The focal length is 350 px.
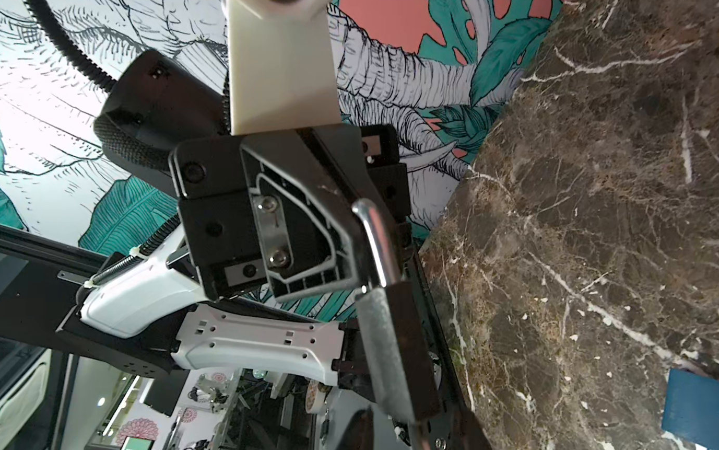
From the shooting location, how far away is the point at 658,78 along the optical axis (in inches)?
12.19

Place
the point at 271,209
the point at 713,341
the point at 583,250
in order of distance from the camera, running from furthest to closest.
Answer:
1. the point at 583,250
2. the point at 713,341
3. the point at 271,209

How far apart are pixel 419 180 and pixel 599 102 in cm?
36.7

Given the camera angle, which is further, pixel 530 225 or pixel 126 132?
pixel 530 225

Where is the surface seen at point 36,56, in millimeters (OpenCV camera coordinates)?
(-469, -234, 595)

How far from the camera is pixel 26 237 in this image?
72.7 centimetres

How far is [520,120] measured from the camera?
0.52 meters

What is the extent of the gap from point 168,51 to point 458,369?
621 millimetres

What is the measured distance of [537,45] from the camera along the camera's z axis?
594mm

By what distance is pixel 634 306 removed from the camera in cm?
26.2

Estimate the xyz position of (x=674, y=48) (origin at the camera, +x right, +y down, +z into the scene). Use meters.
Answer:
(0.309, -0.162, 0.303)

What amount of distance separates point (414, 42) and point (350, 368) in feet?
1.61

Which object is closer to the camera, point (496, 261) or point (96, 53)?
point (496, 261)

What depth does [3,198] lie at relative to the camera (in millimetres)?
700

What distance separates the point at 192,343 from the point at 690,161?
1.738 feet

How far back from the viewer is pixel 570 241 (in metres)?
0.35

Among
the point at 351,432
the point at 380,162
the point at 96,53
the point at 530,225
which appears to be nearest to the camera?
the point at 351,432

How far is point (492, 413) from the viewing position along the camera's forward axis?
0.37 meters

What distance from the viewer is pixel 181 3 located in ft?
1.85

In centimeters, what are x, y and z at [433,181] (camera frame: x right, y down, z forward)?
(15.5, -8.2, 70.3)

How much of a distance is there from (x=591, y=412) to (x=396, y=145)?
269 millimetres

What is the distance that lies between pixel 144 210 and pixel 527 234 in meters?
0.67
